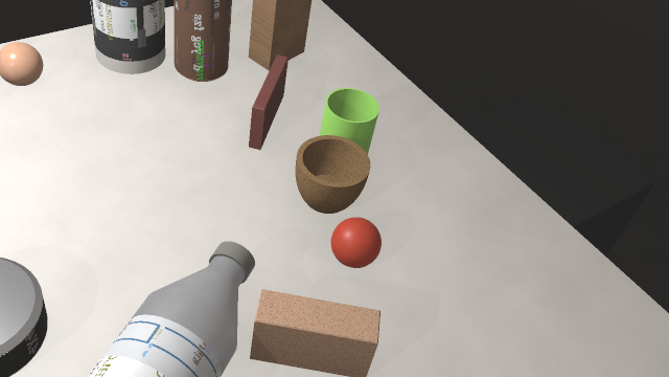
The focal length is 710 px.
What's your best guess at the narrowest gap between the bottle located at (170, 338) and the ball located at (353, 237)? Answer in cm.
6.9
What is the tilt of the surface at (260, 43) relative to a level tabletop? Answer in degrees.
90
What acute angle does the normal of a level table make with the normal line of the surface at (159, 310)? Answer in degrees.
22
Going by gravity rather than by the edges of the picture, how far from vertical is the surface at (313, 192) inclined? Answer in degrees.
6
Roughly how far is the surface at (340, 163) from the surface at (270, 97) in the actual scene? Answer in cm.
8.4
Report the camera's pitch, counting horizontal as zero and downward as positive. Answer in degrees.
45
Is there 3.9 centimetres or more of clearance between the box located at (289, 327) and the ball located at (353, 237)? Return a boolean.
True
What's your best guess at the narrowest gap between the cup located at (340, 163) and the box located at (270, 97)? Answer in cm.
4.7
